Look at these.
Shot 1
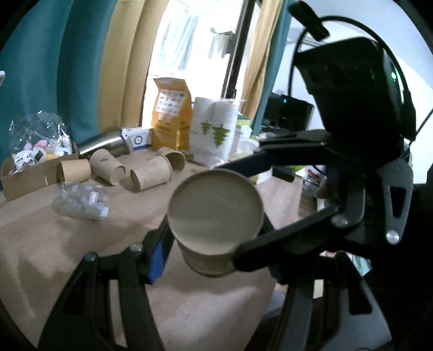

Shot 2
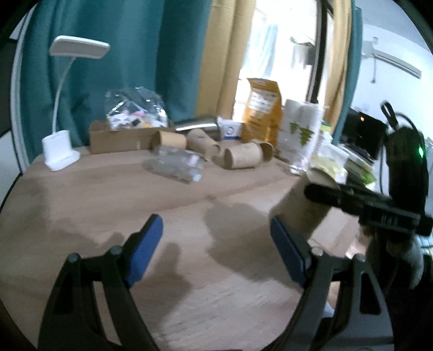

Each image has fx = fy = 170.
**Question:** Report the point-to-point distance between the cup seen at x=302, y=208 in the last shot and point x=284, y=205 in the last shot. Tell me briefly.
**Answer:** Around 2.8 cm, point to point.

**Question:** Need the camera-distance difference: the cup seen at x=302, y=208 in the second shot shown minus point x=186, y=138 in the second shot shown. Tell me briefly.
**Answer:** Around -29.2 cm, I think.

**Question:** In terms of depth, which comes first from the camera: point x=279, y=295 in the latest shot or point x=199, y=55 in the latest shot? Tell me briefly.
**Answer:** I'd say point x=279, y=295 in the latest shot.

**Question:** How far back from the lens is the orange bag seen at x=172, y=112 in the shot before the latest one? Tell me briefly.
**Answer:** 48.8 cm.

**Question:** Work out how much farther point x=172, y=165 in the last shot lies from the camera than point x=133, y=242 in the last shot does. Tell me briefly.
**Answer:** It's 24.5 cm farther away.

